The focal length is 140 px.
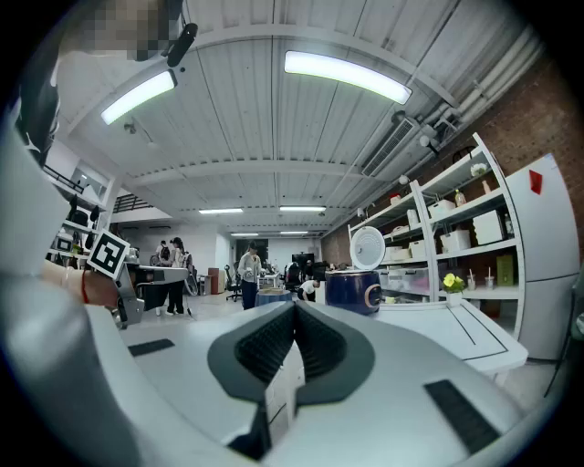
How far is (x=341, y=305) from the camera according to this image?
0.579m

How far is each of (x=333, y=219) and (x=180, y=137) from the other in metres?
5.068

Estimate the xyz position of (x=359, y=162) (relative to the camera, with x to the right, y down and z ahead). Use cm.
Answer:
(122.8, -136.9, 233.1)

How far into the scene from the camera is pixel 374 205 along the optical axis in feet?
8.278

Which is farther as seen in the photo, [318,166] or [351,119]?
[318,166]

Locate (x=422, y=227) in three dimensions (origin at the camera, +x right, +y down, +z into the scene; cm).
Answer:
(155.0, -8.0, 132.8)

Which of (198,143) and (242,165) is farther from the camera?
(242,165)

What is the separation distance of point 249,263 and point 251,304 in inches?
29.68

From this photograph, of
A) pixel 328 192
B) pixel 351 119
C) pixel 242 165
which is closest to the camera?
pixel 351 119

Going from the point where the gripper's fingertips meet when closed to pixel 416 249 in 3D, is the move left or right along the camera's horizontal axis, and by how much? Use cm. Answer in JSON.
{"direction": "right", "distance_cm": 160.4}

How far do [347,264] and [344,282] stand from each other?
4.096 metres

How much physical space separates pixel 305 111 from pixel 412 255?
236.6 cm

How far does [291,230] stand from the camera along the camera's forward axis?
18.089ft

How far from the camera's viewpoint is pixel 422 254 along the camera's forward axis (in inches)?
53.30

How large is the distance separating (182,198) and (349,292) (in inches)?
174.34

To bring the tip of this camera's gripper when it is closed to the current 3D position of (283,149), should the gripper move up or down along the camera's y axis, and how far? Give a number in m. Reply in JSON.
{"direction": "up", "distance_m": 1.447}

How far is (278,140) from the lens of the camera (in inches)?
73.83

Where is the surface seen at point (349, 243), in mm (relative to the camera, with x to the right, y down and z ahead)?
(1808, 332, 4425)

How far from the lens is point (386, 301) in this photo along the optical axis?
5.669 feet

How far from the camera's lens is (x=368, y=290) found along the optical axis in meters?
0.538

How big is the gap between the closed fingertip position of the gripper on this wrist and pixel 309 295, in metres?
3.543

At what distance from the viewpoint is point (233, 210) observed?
3250 mm

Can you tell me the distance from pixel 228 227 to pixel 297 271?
334.2 cm

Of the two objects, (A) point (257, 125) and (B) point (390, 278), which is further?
(B) point (390, 278)

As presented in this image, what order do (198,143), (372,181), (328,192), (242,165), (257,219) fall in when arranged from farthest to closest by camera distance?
(257,219) > (328,192) > (372,181) > (242,165) > (198,143)

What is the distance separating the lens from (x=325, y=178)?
2.859 metres

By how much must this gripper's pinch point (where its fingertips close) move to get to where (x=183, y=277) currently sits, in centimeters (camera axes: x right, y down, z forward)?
(-20.5, 3.0, 10.8)
